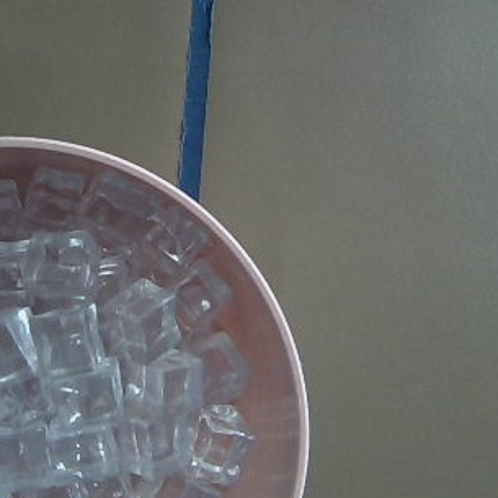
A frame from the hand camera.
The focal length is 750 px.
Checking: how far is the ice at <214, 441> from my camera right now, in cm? Roughly 29.4 centimeters from the viewpoint.
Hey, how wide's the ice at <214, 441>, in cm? Around 2.8 centimeters across.
